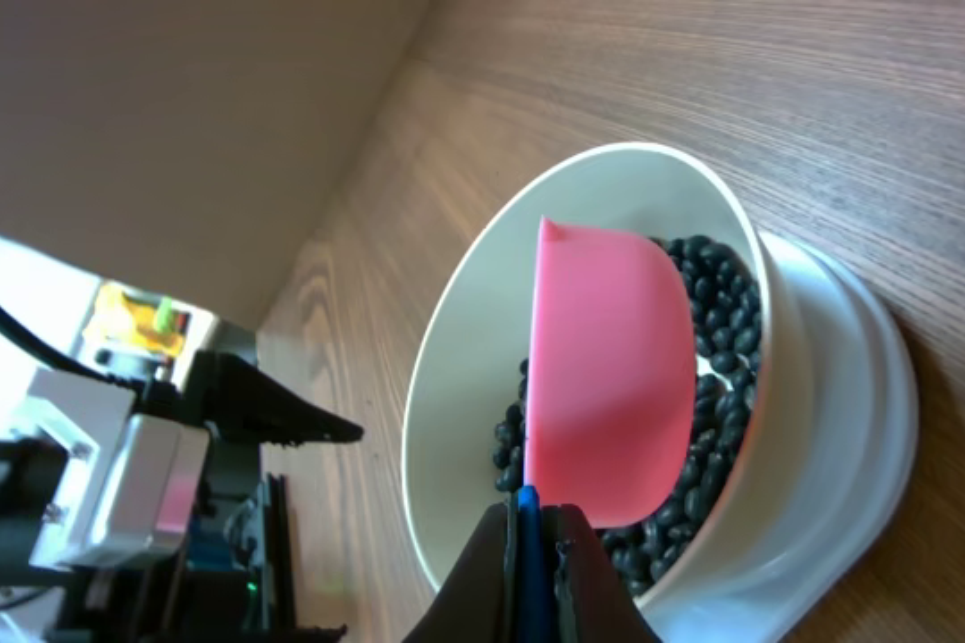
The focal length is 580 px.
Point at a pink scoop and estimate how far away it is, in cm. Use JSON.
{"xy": [612, 331], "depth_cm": 12.2}
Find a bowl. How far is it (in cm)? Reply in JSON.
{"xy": [640, 188], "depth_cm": 21.5}
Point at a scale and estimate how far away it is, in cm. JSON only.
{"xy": [851, 481], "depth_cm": 17.6}
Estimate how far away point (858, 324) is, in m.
0.187
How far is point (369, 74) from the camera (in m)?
0.823
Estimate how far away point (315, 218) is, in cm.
88.9
